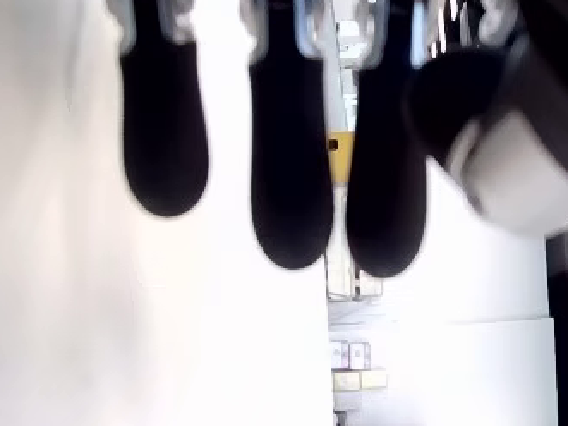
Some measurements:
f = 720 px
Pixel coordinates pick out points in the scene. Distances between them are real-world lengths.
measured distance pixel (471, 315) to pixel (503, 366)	0.37 m
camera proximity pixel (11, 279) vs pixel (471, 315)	Pixel (11, 279)
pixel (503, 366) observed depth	4.05 m
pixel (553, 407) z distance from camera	4.00 m
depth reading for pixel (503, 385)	4.04 m
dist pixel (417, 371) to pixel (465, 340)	0.34 m
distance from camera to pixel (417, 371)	4.09 m
